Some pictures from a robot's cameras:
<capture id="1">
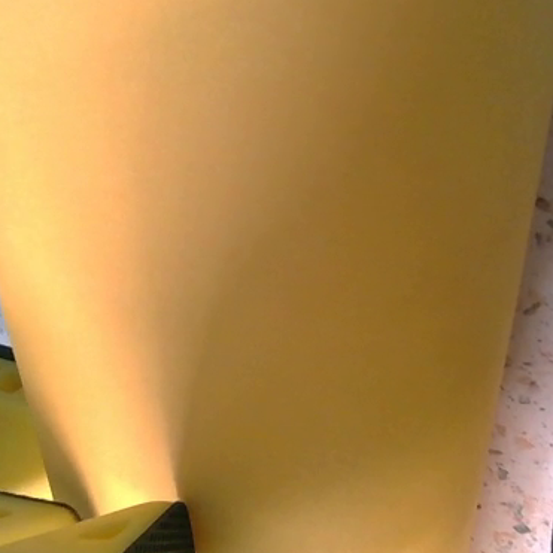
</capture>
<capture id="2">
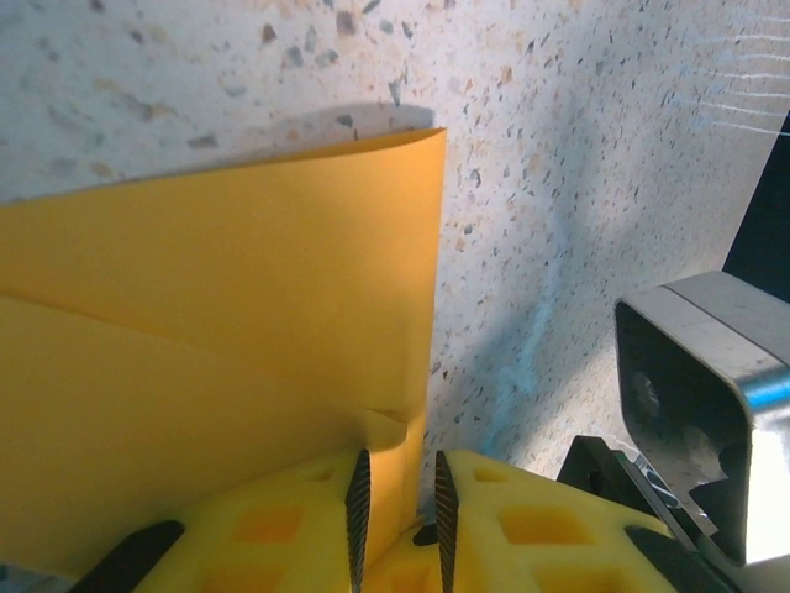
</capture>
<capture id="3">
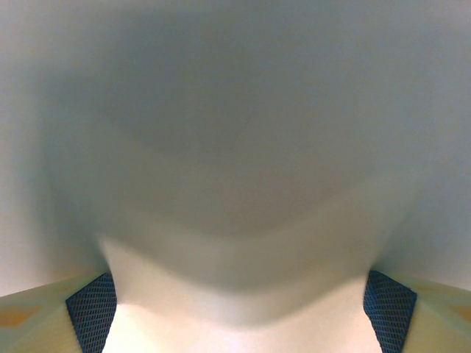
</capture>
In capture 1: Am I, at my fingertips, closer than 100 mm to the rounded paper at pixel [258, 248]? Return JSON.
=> {"value": true}
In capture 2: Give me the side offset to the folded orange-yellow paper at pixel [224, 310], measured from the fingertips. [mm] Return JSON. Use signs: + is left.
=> {"left_mm": 22}
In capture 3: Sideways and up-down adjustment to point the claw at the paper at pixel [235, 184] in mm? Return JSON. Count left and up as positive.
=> {"left_mm": 2, "up_mm": 35}
